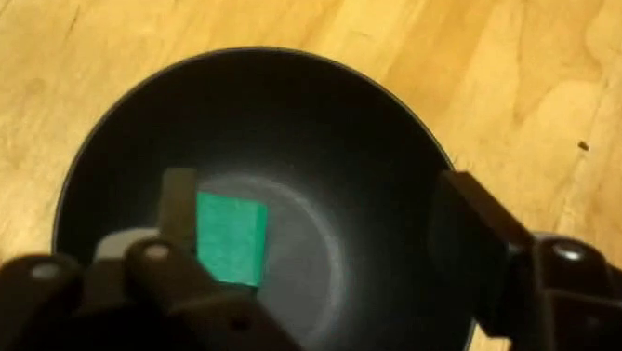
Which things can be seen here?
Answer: A black bowl, a green block, a wooden surface and the dark fingers of a gripper are in view.
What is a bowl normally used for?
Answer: Holding food or other items
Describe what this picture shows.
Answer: A gripper reaches over a black bowl with a green block inside it, on a light wooden surface.
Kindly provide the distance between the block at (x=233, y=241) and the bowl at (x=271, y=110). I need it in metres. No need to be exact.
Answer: 0.06
